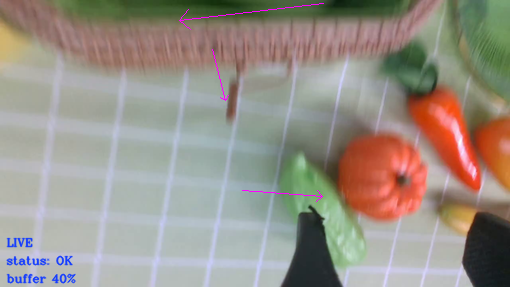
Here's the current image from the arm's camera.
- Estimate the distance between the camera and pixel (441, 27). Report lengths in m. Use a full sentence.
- Seen from the camera, pixel (441, 27) lies at a depth of 0.360 m.
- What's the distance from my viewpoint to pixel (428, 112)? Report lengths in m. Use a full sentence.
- Seen from the camera, pixel (428, 112) lies at a depth of 0.337 m.
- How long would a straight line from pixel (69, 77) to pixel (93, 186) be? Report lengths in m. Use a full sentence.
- Taking depth into account, pixel (69, 77) and pixel (93, 186) are 0.087 m apart.
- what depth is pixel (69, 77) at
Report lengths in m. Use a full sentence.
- Relative to the camera, pixel (69, 77) sits at a depth of 0.278 m.
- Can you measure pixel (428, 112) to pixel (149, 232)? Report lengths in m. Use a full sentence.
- The real-world distance between pixel (428, 112) and pixel (149, 232) is approximately 0.275 m.
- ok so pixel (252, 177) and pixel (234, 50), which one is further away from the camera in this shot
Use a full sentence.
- Depth comparison of pixel (252, 177) and pixel (234, 50): the farther is pixel (252, 177).
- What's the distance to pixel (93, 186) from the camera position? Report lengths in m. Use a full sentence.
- As far as I can tell, pixel (93, 186) is 0.292 m from the camera.
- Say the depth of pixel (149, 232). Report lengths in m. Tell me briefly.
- Looking through the camera, pixel (149, 232) is about 0.310 m away.
